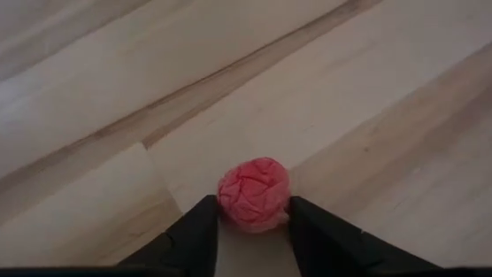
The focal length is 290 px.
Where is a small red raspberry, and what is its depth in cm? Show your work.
Location: (252, 194)
Edge pixels: (244, 162), (267, 230)
Span in the image = sqrt((267 - 244)^2 + (230 - 162)^2) = 72 px
Real span: about 2.6 cm
Distance = focal length * real span / span in the image = 290 * 2.6 / 72 = 10.5 cm
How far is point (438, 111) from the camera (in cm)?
11.4
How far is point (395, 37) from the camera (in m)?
0.12
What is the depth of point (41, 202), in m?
0.12
